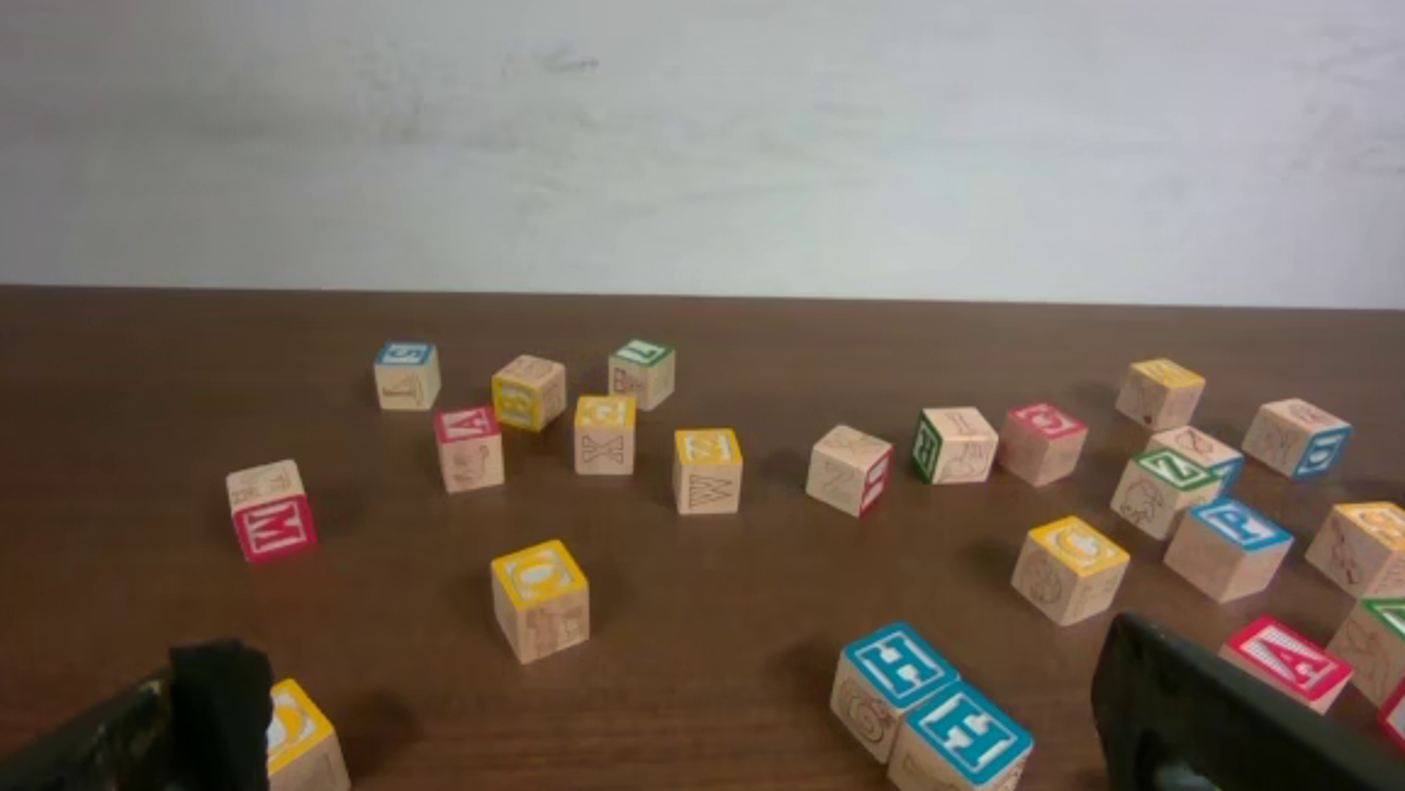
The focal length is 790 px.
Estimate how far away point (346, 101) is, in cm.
56.1
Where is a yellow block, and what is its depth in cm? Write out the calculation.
Location: (541, 578)
Opposite edges: (506, 586), (572, 563)
Size in the image = √((572 - 506)² + (586 - 563)²) = 70 px
Physical size ≈ 2.7 cm
Depth = focal length × physical size / size in the image = 790 × 2.7 / 70 = 30.5 cm
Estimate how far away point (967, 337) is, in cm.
58.6
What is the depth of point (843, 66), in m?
0.553
